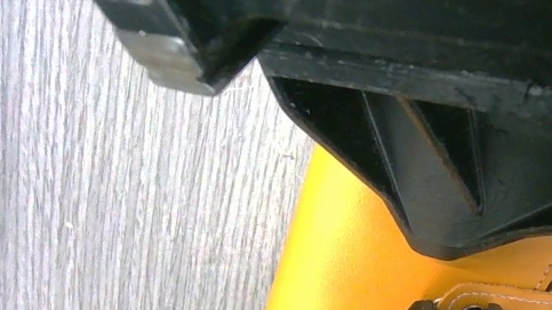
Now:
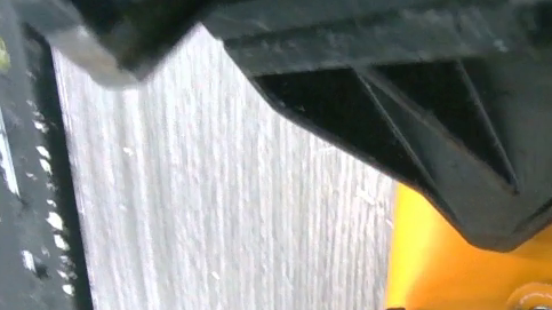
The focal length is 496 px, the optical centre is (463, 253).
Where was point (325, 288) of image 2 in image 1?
[214, 248]
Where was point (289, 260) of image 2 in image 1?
[174, 212]
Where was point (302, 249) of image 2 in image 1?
[192, 201]
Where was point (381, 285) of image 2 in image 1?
[283, 247]
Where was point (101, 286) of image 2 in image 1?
out of view
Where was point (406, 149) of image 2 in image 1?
moved
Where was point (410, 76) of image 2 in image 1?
moved
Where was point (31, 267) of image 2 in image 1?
out of view
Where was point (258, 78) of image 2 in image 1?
moved
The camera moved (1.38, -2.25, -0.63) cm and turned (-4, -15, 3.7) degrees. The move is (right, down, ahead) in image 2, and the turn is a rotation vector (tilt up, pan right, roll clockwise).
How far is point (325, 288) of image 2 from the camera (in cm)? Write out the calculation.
In image 1: (214, 248)
Lens distortion: small
Without the rotation = (214, 248) rotated by (4, 15, -3.7) degrees = (359, 226)
Parallax in y = 226 − 288 = -62 px
Pixels from centre = 226 − 253 = -27 px
Depth = (focal length × move down − pixels from centre × move ahead) ÷ parallax = (496 × (-2.25) − (-27) × (-0.63)) ÷ (-62) = (-1116 − 17.01) ÷ (-62) = -1133.01 ÷ (-62) = 18.3 cm
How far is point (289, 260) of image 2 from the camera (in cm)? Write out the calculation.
In image 1: (174, 212)
Lens distortion: small
Without the rotation = (174, 212) rotated by (4, 15, -3.7) degrees = (324, 196)
Parallax in y = 196 − 260 = -64 px
Pixels from centre = 196 − 253 = -57 px
Depth = (focal length × move down − pixels from centre × move ahead) ÷ parallax = (496 × (-2.25) − (-57) × (-0.63)) ÷ (-64) = (-1116 − 35.91) ÷ (-64) = -1151.91 ÷ (-64) = 18.0 cm
